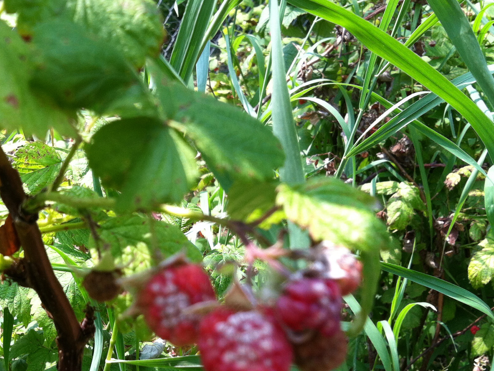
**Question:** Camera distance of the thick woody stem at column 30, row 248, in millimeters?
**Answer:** approx. 227 millimeters

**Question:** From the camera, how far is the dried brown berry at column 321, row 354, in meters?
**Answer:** approx. 0.173 meters

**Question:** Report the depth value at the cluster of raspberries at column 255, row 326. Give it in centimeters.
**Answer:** approx. 16.9 centimeters

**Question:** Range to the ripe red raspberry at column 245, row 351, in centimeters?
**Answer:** approx. 16.8 centimeters

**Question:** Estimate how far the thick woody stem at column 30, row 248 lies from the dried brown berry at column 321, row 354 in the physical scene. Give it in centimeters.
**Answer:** approx. 8.7 centimeters

